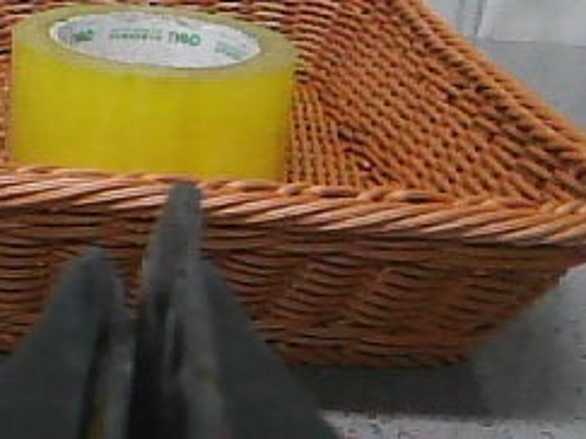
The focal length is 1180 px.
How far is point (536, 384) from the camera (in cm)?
35.7
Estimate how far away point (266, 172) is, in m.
0.442
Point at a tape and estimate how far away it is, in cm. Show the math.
Location: (150, 88)
Endpoints: (11, 81), (293, 102)
Size in the image = √((293 − 11)² + (102 − 81)²) = 283 px
Actual size ≈ 10.5 cm
Depth = focal length × actual size ÷ size in the image = 1180 × 10.5 ÷ 283 = 43.8 cm
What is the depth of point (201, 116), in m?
0.412
